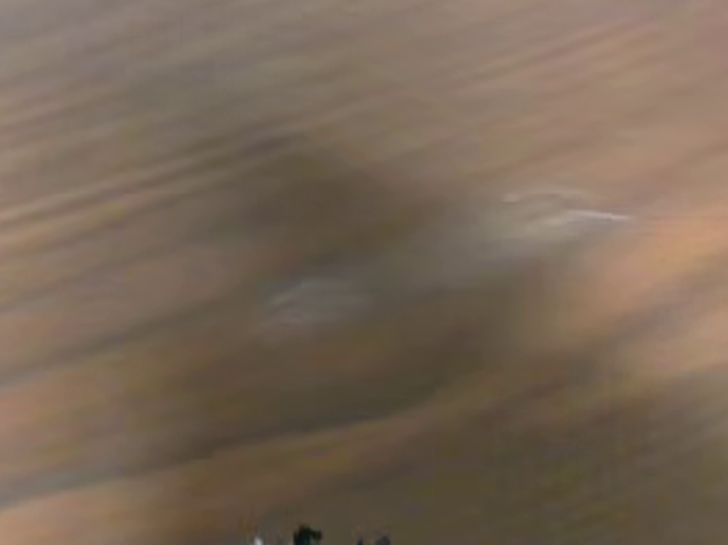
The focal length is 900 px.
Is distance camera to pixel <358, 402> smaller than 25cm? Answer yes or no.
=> Yes.
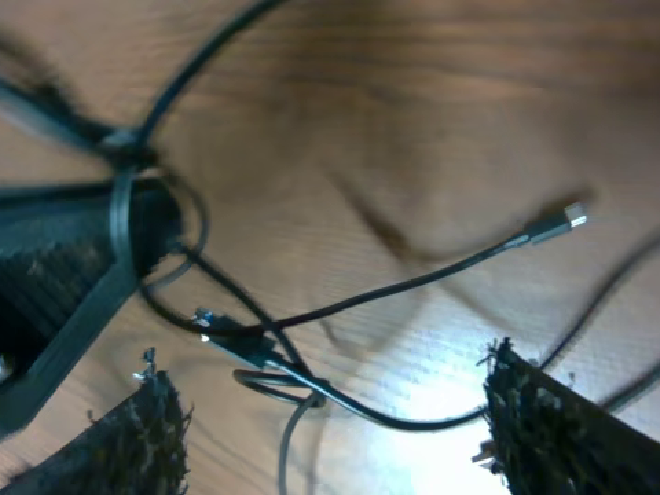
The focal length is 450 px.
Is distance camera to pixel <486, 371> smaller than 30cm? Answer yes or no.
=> Yes.
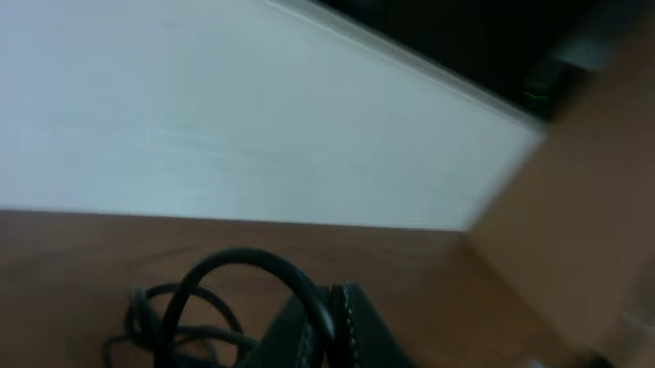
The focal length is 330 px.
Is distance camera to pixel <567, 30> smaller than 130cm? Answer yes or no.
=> Yes.
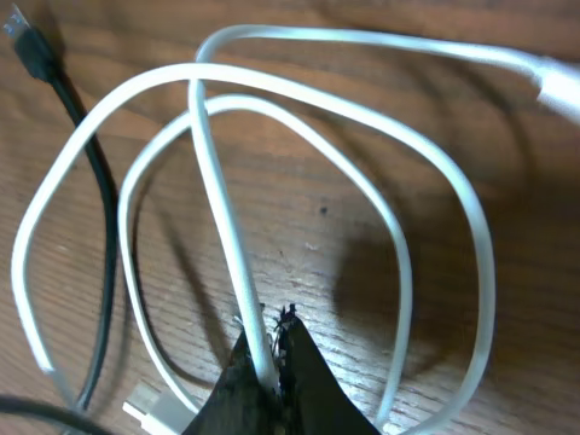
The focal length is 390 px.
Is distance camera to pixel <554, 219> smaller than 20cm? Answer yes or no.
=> Yes.
